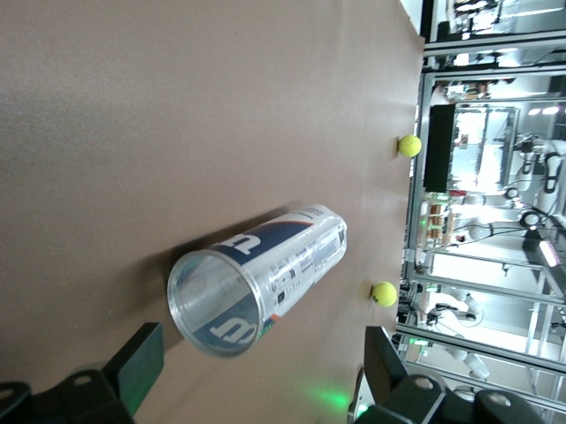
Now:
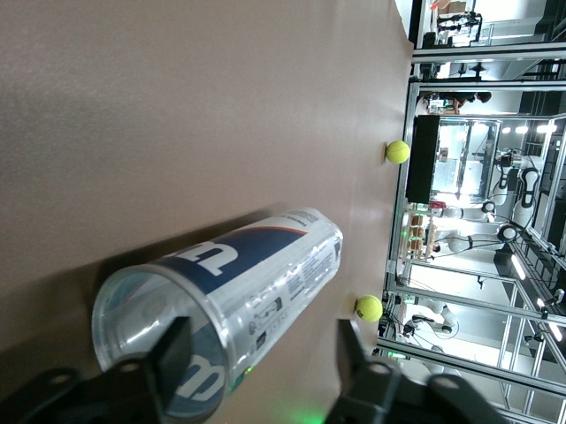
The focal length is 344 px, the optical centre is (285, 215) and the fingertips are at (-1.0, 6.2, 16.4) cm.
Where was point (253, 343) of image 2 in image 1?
[275, 298]
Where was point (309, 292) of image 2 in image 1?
[318, 269]
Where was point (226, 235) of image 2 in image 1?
[253, 229]
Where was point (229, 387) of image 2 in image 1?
[259, 331]
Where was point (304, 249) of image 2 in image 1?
[311, 236]
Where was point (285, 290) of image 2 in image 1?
[297, 264]
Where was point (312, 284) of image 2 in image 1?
[320, 263]
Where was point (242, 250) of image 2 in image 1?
[264, 238]
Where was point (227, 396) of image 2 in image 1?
[258, 338]
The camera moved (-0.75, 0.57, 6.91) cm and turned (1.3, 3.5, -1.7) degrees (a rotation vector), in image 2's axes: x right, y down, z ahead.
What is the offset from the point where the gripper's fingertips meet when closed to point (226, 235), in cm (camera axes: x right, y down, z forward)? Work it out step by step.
Match in image 1: (253, 229)
Lens distortion: small
Corrected for the turn = (253, 229) rotated by (-1.3, -3.5, 1.7) degrees = (231, 236)
Shift in x = 231 - 226 = 5 px, too small to triangulate
Depth by eye ~ 21.1 cm
Right of the camera = (x - centre x) * depth / focal length = (226 - 285) * 21.1 / 344 = -3.6 cm
Down from the camera = (y - centre y) * depth / focal length = (235 - 215) * 21.1 / 344 = 1.2 cm
Offset = (right, down, depth) - fingertips = (-3.6, 1.2, 21.1) - (-1.0, 6.2, 16.4) = (-2.6, -5.0, 4.7) cm
Between the fingers? no
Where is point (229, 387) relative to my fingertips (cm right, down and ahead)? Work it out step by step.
Match in image 1: (259, 331)
Lens distortion: small
Corrected for the turn = (259, 331) rotated by (-1.3, -3.5, 1.7) degrees = (234, 339)
Shift in y = 339 - 387 = -48 px
Pixels from centre = 339 - 215 = 124 px
Depth = (focal length * move down - pixels from centre * move ahead) / shift = (344 * 0.57 - 124 * 6.91) / (-48) = (196.08 - 856.84) / (-48) = -660.76 / (-48) = 13.8 cm
Right of the camera = (x - centre x) * depth / focal length = (229 - 285) * 13.8 / 344 = -2.2 cm
Down from the camera = (y - centre y) * depth / focal length = (387 - 215) * 13.8 / 344 = 6.9 cm
Offset = (right, down, depth) - fingertips = (-2.2, 6.9, 13.8) - (-1.0, 6.2, 16.4) = (-1.2, 0.7, -2.6) cm
Between the fingers? maybe
